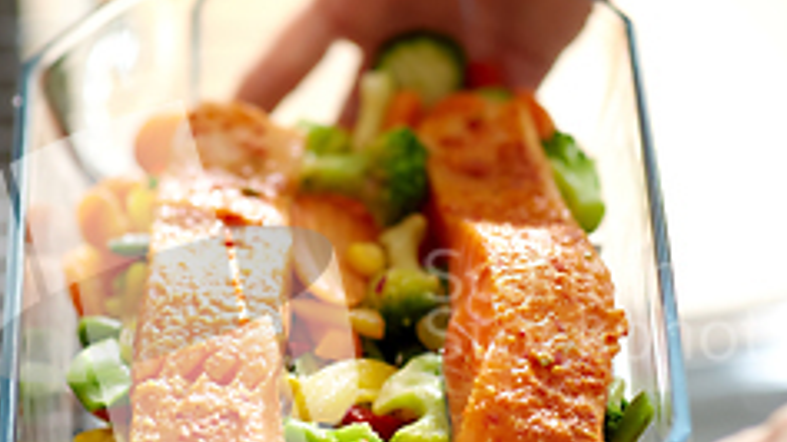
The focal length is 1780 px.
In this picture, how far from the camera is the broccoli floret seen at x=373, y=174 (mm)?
578 millimetres

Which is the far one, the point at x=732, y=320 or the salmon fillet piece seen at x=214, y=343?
the point at x=732, y=320

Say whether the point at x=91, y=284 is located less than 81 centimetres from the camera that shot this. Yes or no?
yes

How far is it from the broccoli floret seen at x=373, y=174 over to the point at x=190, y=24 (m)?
0.103 metres

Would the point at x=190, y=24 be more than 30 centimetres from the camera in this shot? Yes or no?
yes

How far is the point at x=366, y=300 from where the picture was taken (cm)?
54.1 centimetres

